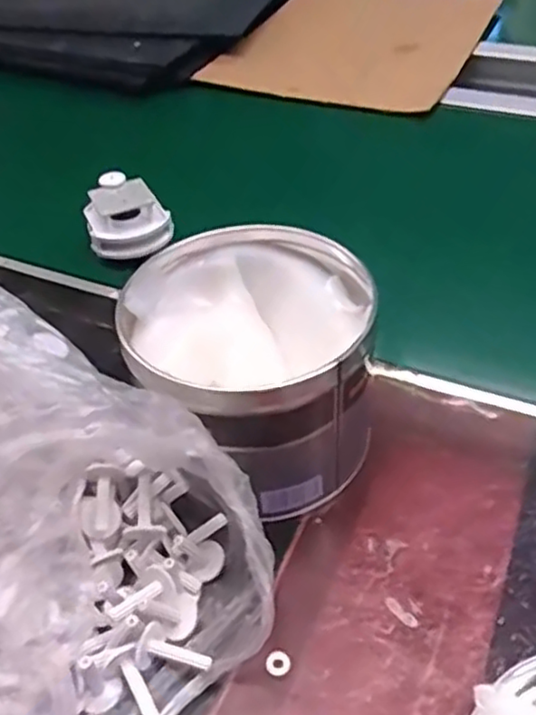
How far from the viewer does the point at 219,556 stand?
34.9 centimetres

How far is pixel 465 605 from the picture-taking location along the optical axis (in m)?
0.329

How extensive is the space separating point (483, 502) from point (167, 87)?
0.615 meters

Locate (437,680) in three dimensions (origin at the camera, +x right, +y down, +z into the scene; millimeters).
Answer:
(74, 141, 306)

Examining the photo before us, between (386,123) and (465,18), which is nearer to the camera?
(386,123)

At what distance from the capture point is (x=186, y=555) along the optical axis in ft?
1.138

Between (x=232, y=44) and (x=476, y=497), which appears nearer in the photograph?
(x=476, y=497)

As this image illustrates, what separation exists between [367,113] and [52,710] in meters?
0.630

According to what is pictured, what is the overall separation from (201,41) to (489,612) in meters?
0.718

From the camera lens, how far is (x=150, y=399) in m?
0.297

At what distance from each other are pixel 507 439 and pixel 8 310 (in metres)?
0.286

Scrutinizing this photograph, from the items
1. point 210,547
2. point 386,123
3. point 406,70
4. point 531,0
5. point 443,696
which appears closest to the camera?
point 443,696

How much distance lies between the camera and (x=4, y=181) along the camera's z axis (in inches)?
40.99

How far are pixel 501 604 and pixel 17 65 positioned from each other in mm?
920

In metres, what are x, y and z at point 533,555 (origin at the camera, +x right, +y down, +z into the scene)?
(0.131, 0.098, 0.345)

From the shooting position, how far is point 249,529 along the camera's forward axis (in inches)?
12.05

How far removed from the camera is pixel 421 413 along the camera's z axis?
415 millimetres

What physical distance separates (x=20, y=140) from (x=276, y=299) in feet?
2.511

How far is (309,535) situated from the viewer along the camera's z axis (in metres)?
0.358

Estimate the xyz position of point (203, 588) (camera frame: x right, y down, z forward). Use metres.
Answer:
(-0.032, 0.113, 0.338)

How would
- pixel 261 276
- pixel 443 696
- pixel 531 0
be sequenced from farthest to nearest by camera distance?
pixel 531 0 → pixel 261 276 → pixel 443 696

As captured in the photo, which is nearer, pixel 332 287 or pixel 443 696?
pixel 443 696

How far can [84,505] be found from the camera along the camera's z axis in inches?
13.28
